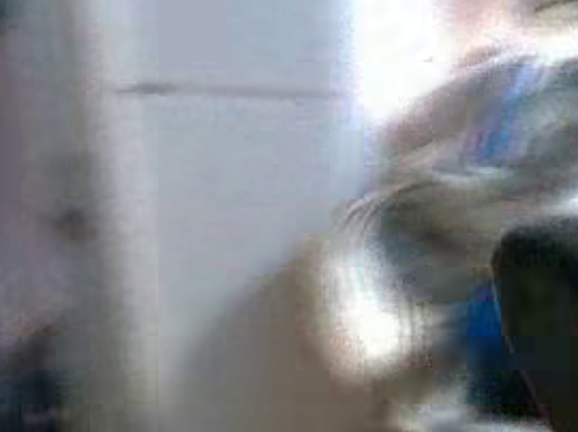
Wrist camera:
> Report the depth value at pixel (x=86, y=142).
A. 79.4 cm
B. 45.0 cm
B
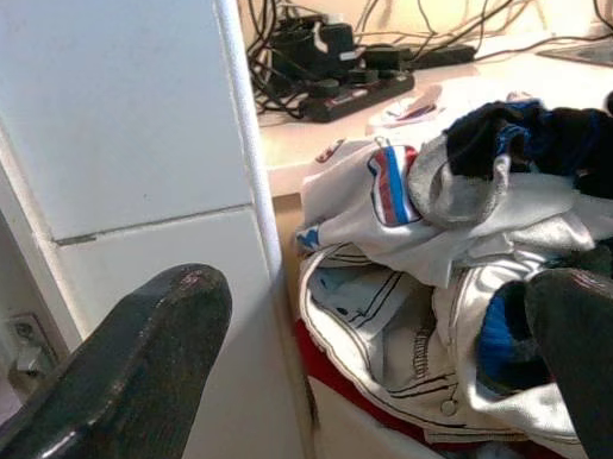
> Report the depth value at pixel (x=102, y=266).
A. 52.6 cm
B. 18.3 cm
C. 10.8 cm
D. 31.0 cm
D
